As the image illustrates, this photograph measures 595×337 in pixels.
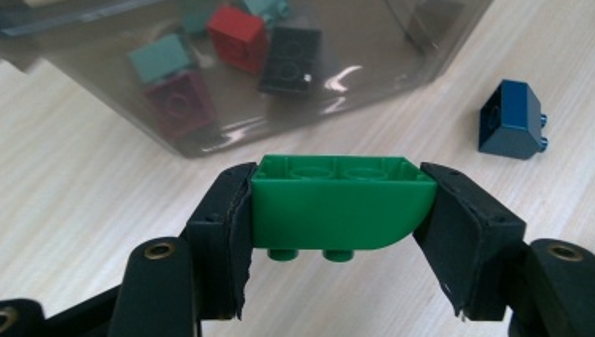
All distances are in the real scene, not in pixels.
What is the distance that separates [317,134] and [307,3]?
0.104 m

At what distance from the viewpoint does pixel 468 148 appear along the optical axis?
210mm

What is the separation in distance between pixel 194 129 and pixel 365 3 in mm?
105

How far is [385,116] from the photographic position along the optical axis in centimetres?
22.4

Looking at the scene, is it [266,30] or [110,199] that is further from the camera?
[110,199]

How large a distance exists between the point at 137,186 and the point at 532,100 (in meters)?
0.240

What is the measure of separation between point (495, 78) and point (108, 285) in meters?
0.273

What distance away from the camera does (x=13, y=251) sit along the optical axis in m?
0.208

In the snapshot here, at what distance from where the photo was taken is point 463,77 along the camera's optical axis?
231 mm

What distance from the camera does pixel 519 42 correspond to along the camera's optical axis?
239mm

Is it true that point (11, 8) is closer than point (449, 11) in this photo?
Yes

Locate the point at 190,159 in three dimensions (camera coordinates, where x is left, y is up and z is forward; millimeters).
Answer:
(68, 6, 224)

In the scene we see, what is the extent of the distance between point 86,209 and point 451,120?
9.27 inches

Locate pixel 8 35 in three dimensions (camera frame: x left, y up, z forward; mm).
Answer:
(78, 36, 96)

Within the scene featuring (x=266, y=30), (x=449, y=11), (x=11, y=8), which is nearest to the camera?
(x=11, y=8)

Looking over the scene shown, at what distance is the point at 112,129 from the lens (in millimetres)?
237

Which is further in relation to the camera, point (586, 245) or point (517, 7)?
point (517, 7)

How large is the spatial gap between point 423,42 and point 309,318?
0.156 meters

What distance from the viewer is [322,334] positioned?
176 mm

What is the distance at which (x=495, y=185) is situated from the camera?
200 mm

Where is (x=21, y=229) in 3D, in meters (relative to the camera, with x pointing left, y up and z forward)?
(0.168, -0.037, 0.214)

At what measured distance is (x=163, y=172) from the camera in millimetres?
222

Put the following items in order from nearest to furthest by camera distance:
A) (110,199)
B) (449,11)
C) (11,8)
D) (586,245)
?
(11,8) → (449,11) → (586,245) → (110,199)
